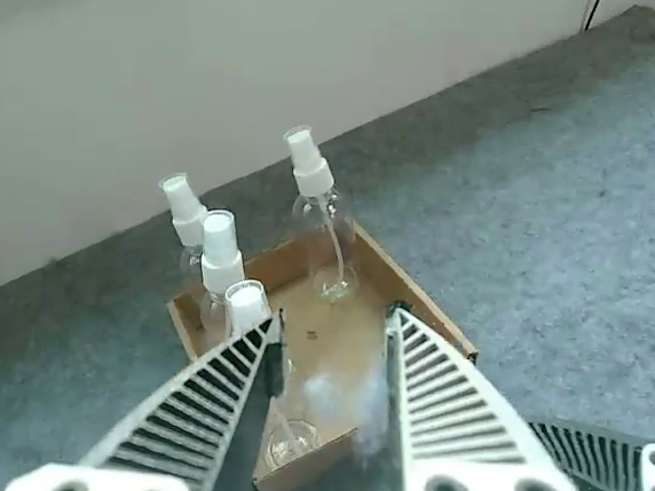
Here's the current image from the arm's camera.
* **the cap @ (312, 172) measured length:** 45 mm
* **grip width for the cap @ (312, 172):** 17 mm
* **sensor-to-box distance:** 370 mm
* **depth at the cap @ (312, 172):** 316 mm
